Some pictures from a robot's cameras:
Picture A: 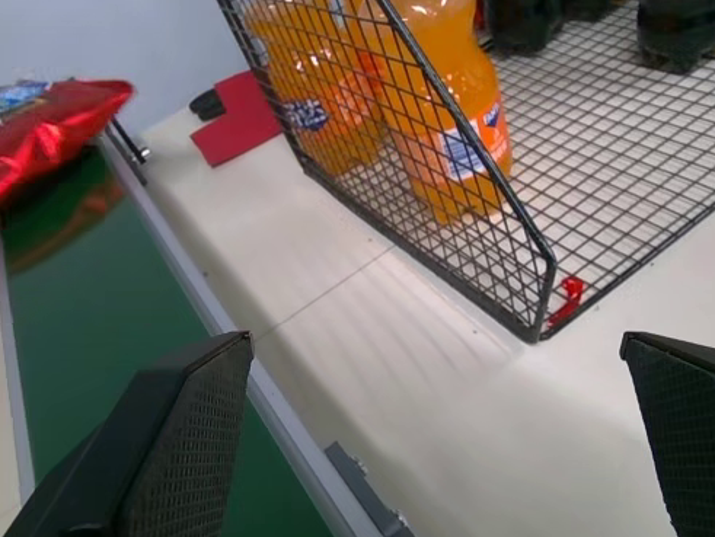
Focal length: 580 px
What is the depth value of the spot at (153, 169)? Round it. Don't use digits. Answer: Fifty-five centimetres.
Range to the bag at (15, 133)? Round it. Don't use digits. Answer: Forty-one centimetres.
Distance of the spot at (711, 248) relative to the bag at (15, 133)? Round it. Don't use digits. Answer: Forty-four centimetres.
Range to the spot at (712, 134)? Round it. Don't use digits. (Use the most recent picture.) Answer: Thirty-two centimetres.
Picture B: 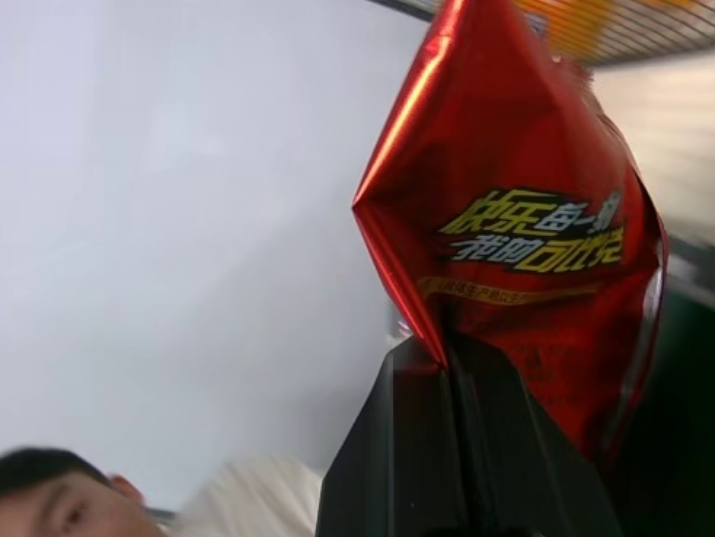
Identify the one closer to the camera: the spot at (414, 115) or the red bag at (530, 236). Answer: The spot at (414, 115).
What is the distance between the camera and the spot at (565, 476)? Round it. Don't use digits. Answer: Six centimetres.
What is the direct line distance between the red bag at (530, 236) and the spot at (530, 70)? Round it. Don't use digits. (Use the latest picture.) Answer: Three centimetres.
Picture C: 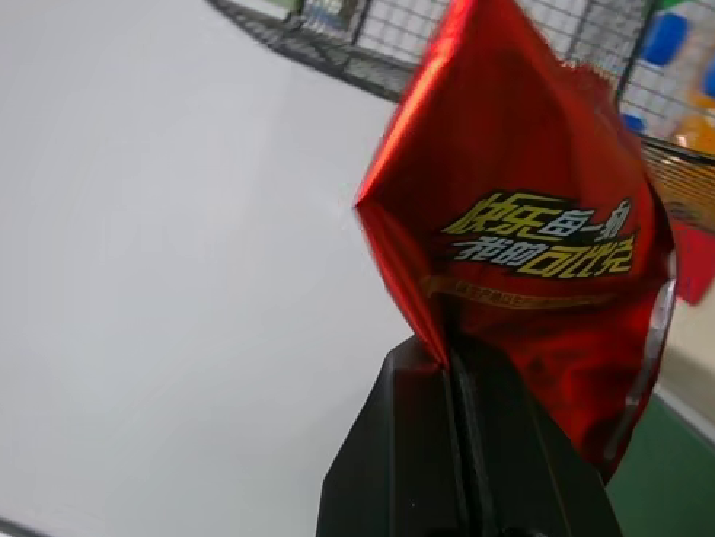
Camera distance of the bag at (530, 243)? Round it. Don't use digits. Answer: Nine centimetres.
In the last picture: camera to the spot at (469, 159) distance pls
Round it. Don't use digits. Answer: Seven centimetres.
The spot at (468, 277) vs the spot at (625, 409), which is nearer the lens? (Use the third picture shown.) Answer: The spot at (468, 277).
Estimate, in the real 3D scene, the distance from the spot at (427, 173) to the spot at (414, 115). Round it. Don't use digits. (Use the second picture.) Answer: One centimetre.
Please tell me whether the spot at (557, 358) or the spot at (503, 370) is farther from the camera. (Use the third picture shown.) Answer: The spot at (557, 358).
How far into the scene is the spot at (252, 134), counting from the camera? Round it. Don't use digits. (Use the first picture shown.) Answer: Fifty-two centimetres.
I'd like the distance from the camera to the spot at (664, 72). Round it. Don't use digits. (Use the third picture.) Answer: Thirty-three centimetres.
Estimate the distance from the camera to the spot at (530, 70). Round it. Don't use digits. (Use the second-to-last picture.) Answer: Seven centimetres.
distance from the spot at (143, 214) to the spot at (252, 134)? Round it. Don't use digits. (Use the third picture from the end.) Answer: Twenty-one centimetres.
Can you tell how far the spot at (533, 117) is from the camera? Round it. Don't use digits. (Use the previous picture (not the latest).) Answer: Eight centimetres.
